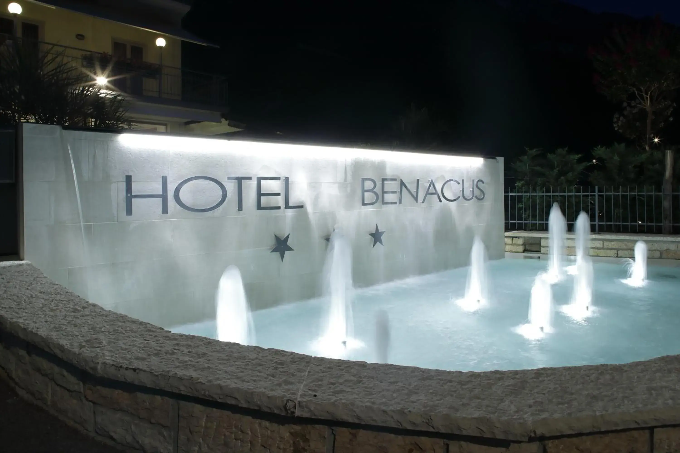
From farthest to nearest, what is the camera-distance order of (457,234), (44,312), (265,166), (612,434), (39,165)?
(457,234)
(265,166)
(39,165)
(44,312)
(612,434)

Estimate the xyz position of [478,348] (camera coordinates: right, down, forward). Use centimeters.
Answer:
(163, 143, 660)

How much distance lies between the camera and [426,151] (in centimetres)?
1159

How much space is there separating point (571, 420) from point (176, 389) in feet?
5.92

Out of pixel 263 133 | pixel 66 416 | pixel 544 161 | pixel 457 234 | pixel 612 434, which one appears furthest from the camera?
pixel 263 133

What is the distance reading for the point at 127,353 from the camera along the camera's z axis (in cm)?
308

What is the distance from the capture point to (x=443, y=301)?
30.7 feet

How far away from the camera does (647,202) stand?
16.6 metres

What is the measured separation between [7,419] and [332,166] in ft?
22.5

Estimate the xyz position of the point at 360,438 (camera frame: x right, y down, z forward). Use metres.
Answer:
(0.09, 0.93, 2.48)

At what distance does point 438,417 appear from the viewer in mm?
2355

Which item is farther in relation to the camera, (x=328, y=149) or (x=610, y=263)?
(x=610, y=263)

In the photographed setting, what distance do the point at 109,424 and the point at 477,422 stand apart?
1.97m

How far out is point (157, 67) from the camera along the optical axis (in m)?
20.2

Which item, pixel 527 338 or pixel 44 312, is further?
pixel 527 338

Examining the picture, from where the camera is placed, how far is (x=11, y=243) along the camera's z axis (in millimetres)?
6367

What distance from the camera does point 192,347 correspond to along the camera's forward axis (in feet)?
10.8

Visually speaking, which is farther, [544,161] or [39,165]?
[544,161]

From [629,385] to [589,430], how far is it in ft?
1.54

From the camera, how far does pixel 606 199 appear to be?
17.4 metres

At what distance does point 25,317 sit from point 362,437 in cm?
251

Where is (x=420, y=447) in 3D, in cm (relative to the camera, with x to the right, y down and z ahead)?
(35, 96, 243)

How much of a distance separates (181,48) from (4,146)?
942 inches
